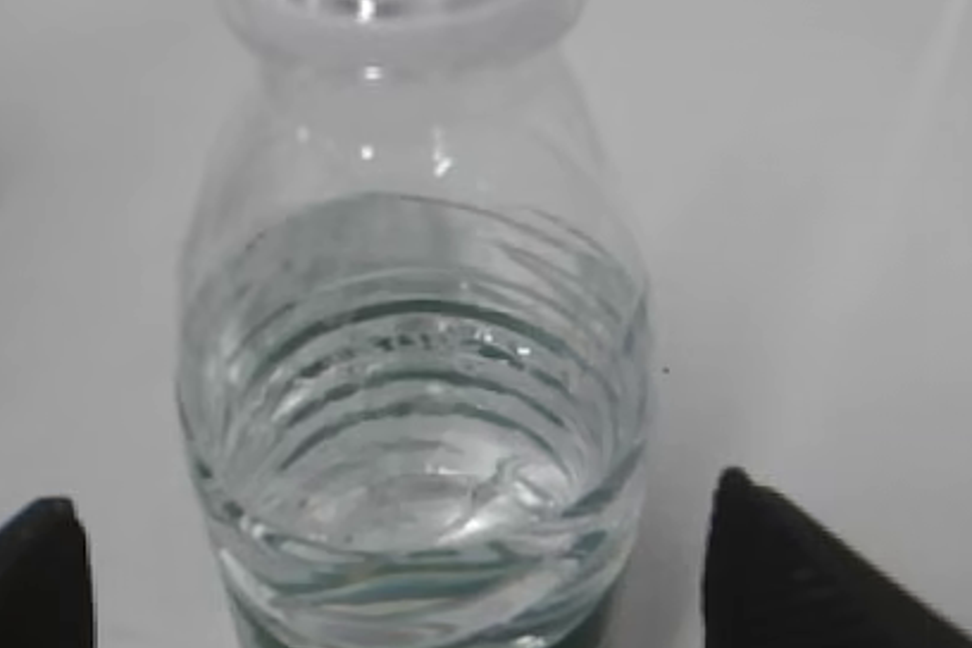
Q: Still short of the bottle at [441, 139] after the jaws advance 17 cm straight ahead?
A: yes
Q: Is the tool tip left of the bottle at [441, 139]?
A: yes
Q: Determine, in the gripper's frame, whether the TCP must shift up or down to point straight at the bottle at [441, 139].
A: down
